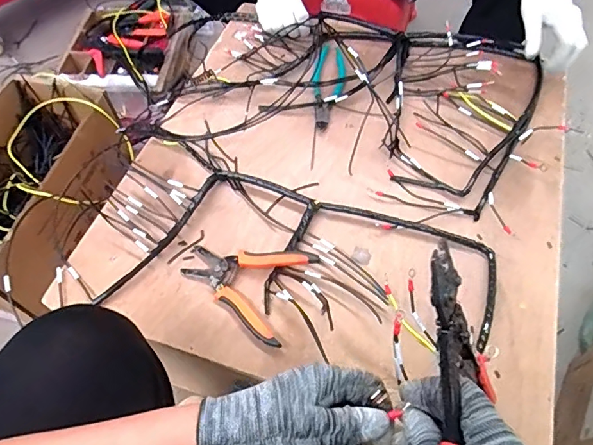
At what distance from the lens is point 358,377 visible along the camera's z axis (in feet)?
1.110

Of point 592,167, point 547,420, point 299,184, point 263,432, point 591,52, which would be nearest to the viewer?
point 263,432

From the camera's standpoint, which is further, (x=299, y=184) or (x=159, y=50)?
(x=159, y=50)

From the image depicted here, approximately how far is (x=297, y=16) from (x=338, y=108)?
0.204 m

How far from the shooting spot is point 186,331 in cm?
55.0

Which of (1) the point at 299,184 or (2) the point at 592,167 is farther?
(2) the point at 592,167

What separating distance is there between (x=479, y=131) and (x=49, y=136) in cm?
79.6

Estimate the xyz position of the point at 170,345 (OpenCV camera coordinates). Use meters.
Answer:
(-0.147, 0.144, 0.542)

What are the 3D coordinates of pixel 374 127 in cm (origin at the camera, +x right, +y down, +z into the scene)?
(11.6, -14.1, 69.0)

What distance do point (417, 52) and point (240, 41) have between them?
0.314 m

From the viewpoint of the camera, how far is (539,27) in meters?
0.702

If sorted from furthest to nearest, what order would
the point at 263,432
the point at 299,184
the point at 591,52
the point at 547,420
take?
the point at 591,52 > the point at 299,184 > the point at 547,420 > the point at 263,432

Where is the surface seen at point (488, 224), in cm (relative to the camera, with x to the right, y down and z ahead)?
(25.4, 0.2, 61.3)

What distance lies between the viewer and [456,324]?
0.295 metres

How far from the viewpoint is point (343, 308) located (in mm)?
556

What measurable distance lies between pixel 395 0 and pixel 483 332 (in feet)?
2.531

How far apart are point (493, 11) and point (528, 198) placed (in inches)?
16.16

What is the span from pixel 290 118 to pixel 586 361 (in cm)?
61.7

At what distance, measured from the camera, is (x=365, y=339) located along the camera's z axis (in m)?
0.541

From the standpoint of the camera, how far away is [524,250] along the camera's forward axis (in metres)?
0.597

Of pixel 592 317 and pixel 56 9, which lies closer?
pixel 592 317

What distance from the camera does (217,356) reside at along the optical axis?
535 mm

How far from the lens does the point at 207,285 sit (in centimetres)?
57.9
